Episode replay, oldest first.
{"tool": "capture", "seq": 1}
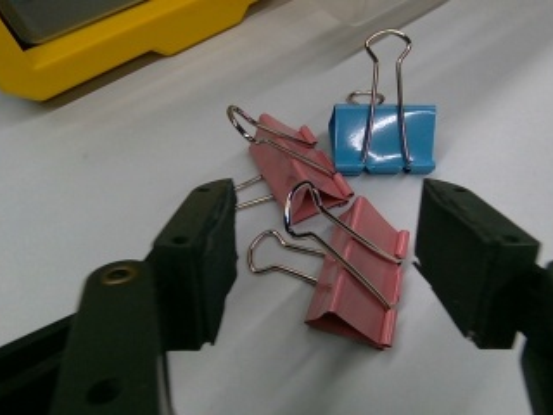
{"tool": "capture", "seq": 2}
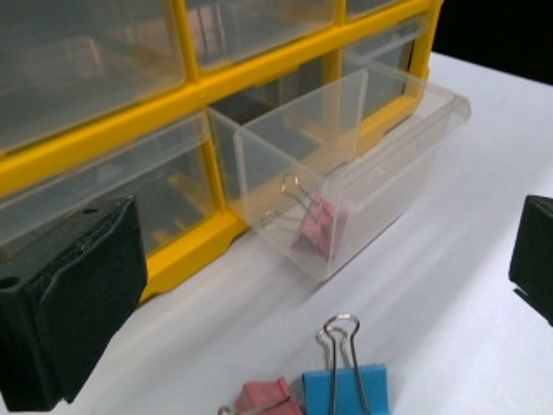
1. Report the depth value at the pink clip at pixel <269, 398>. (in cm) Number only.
18.4
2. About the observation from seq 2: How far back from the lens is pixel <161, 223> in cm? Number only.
23.3
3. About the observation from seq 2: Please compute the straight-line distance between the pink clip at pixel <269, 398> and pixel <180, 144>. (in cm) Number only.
13.6
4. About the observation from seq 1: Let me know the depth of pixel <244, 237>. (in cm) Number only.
14.3
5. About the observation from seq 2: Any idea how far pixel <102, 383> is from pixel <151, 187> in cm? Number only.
10.8
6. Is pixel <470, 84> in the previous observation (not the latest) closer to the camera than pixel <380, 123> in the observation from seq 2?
Yep
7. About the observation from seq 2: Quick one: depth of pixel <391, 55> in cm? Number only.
32.3
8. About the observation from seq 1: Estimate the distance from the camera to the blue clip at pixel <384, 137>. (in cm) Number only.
14.9
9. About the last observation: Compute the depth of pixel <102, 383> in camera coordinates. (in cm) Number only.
20.8
